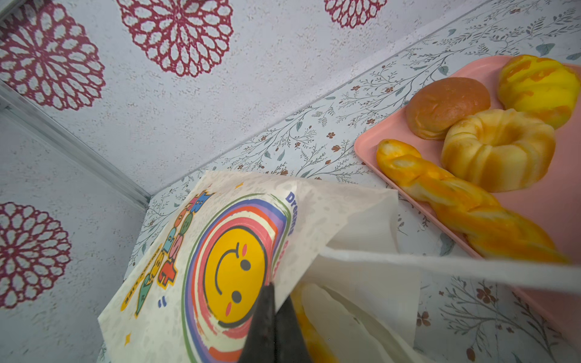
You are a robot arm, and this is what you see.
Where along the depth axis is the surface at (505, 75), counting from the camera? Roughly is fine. approximately 30 cm
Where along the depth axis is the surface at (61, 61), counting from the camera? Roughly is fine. approximately 37 cm
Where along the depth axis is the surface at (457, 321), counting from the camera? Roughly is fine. approximately 20 cm
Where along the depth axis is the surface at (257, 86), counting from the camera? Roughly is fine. approximately 50 cm
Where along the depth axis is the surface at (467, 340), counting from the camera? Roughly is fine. approximately 19 cm
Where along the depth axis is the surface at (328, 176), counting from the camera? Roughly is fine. approximately 36 cm
